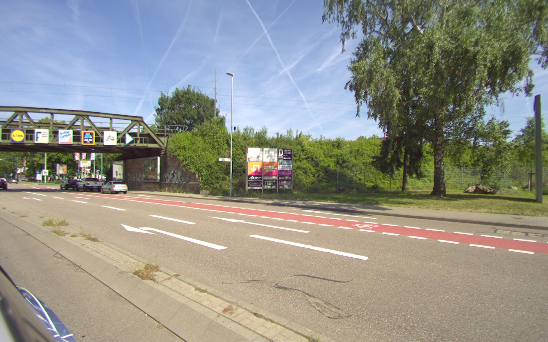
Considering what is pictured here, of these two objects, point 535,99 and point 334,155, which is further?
point 334,155

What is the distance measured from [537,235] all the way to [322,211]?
8.11m

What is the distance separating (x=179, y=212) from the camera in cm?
1285

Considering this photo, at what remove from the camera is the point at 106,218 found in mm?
10375

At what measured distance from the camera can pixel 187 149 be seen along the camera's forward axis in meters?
30.7

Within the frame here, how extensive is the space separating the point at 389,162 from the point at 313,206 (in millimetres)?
10455

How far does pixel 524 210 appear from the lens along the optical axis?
12751 mm

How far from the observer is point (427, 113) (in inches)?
697

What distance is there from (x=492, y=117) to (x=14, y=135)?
4187 cm

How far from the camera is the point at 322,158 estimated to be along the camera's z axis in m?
33.0

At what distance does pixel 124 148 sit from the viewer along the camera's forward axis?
34116mm

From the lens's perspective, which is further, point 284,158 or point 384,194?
point 284,158

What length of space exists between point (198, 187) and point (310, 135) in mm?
46309

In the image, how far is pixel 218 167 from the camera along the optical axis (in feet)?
92.1

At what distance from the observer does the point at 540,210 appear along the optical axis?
12386 mm

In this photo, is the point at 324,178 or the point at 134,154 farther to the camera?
the point at 134,154

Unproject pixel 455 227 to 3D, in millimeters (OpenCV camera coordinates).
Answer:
(6327, 1900, 9688)

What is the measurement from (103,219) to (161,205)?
7333 millimetres

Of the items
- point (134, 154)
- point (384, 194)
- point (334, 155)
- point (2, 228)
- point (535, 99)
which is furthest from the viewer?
point (134, 154)

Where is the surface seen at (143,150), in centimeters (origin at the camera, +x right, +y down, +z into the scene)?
(-1578, -236, 3560)

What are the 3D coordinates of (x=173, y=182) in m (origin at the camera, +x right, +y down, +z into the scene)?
(-10.33, 1.30, 30.46)

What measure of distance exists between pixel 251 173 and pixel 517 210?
16.8m

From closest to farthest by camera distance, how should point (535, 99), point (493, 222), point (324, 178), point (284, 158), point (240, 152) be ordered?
point (493, 222) < point (535, 99) < point (284, 158) < point (324, 178) < point (240, 152)
